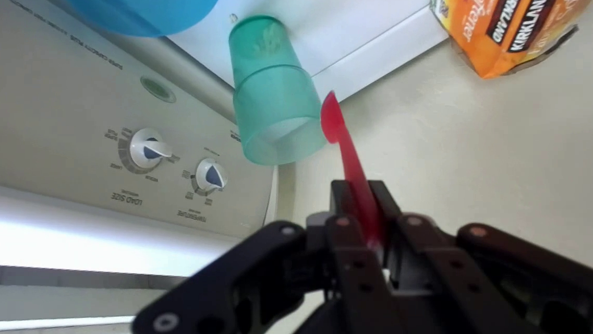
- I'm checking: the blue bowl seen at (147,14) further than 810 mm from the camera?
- no
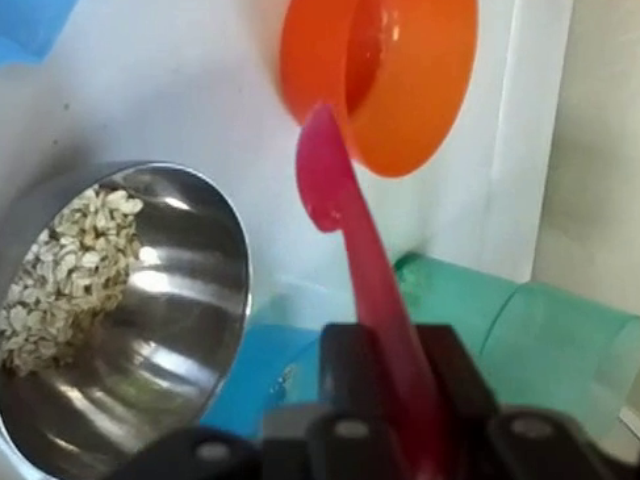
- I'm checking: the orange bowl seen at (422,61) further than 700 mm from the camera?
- no
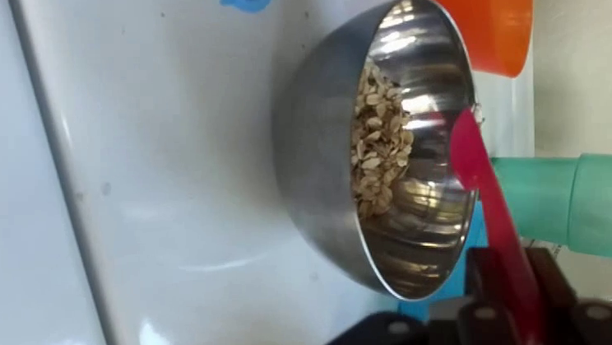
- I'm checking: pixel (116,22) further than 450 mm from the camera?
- no
